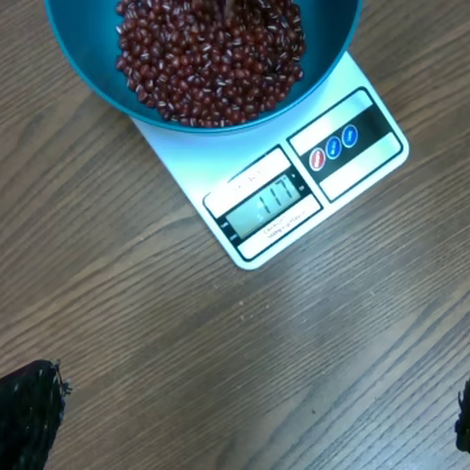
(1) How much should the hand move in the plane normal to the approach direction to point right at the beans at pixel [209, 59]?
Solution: left: 0.04m, then up: 0.05m
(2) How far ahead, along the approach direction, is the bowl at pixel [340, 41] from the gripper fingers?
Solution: approx. 0.19m
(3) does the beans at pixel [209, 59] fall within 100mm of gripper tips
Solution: nope
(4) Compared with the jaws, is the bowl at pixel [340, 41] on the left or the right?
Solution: right
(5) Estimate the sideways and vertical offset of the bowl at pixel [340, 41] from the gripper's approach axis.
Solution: right: 0.04m, then up: 0.07m
